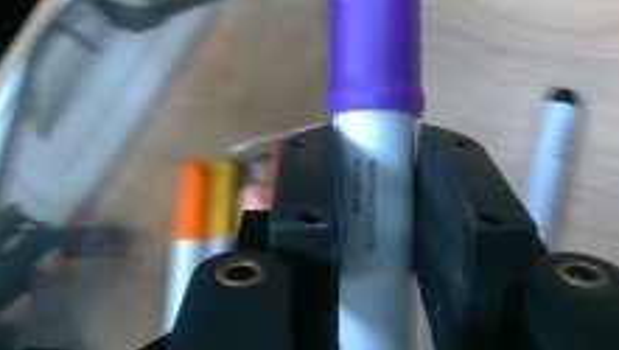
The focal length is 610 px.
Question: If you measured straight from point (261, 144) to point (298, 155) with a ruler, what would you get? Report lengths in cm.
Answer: 26.2

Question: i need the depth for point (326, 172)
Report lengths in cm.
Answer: 9.3

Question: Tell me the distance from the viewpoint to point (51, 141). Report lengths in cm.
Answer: 45.1

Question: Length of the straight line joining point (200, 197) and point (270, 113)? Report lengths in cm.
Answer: 7.2

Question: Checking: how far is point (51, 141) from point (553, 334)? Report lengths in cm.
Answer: 44.5

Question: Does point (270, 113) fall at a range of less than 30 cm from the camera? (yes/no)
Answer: No

